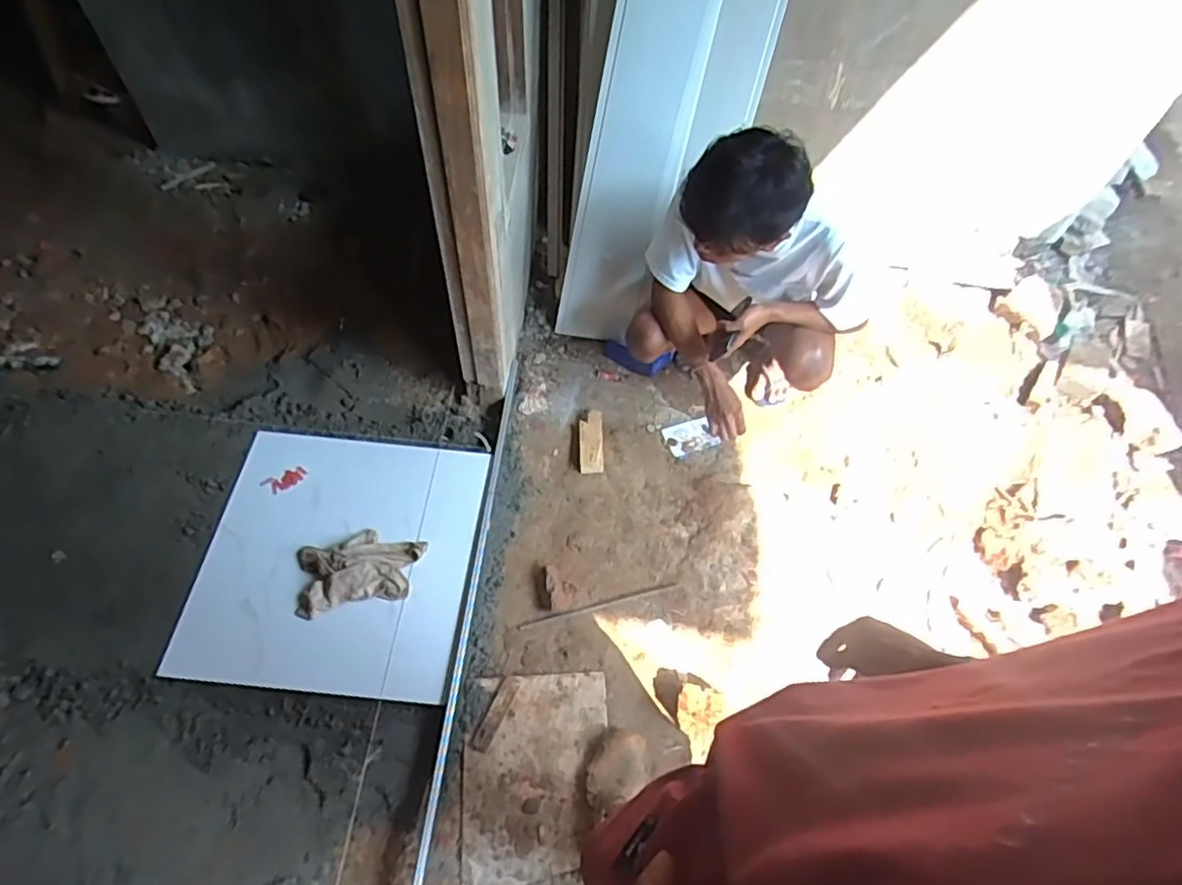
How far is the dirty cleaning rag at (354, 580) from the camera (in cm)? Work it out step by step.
Edge pixels: (303, 571), (428, 544)
Real size ≈ 28.1 cm
Apparent size = √((428 - 303)² + (571 - 544)²) = 128 px
Focal length ≈ 670 px
Distance = focal length · real size / apparent size = 670 · 28.1 / 128 = 147.1 cm
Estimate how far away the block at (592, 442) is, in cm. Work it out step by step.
Edge pixels: (590, 410), (591, 474)
Real size ≈ 16.5 cm
Apparent size = √((591 - 590)² + (474 - 410)²) = 64 px
Distance = focal length · real size / apparent size = 670 · 16.5 / 64 = 172.7 cm
